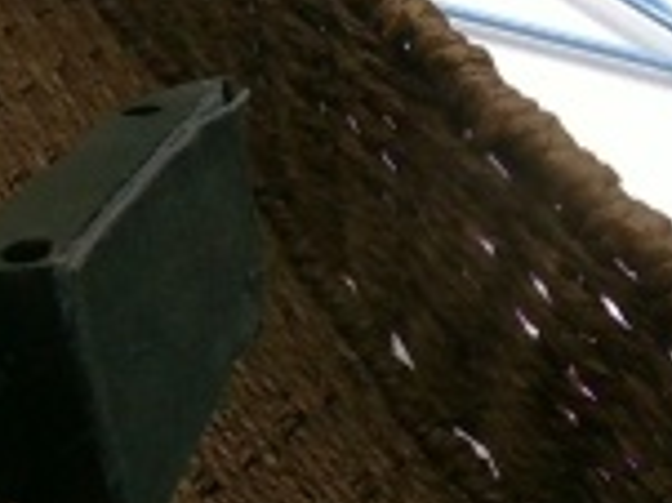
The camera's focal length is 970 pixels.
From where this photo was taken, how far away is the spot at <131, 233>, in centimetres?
8.7 centimetres
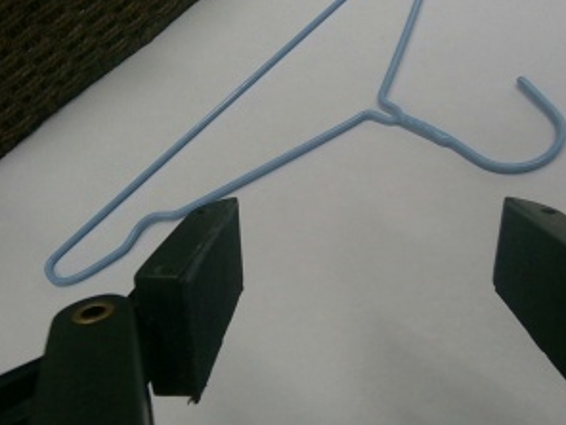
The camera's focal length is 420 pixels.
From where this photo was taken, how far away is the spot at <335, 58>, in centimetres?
27.9 centimetres
